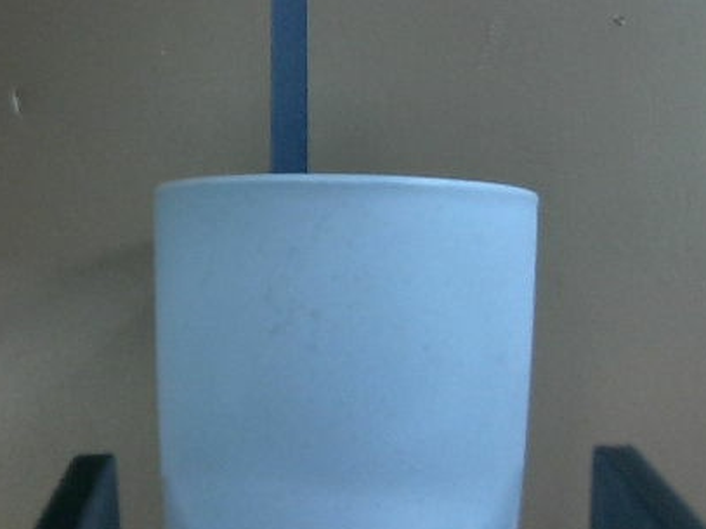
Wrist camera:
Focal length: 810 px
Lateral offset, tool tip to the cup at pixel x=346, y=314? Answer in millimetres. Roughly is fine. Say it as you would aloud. Three millimetres to the left.
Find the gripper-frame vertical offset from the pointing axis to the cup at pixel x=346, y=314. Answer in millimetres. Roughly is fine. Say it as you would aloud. Forty millimetres up.
